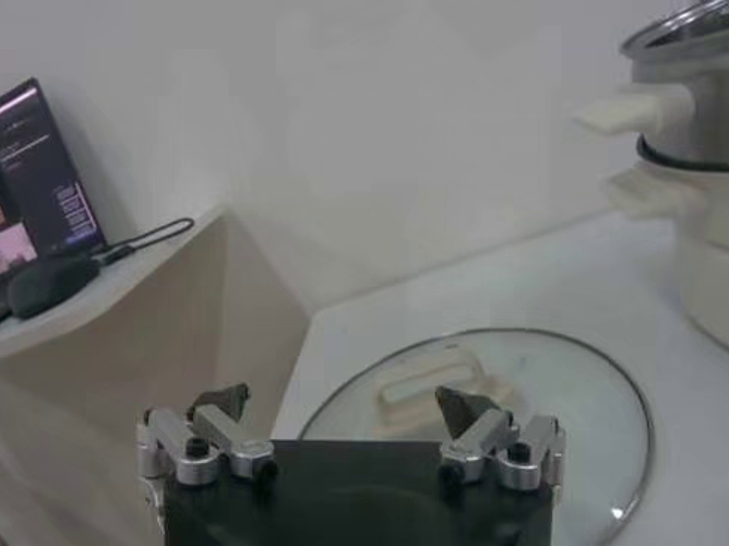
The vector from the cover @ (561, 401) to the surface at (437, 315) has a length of 8.3 inches.
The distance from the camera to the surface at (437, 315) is 22.7 inches.
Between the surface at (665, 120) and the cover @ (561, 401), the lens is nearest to the surface at (665, 120).
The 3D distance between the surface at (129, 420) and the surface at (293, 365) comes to 13.8 inches.
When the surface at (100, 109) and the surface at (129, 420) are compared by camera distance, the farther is the surface at (129, 420).
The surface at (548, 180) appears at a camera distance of 25.2 inches.
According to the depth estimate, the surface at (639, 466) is 12.2 inches from the camera.
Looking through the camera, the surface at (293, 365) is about 31.2 inches away.
